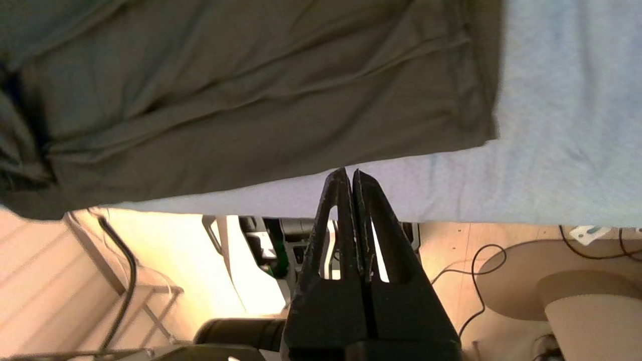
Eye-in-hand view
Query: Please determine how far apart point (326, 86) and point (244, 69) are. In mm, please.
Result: About 74mm apart.
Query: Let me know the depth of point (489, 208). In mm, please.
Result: Maybe 341mm.
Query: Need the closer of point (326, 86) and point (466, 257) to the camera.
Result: Point (326, 86) is nearer.
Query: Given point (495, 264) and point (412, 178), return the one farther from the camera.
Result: Point (495, 264) is the farther one.
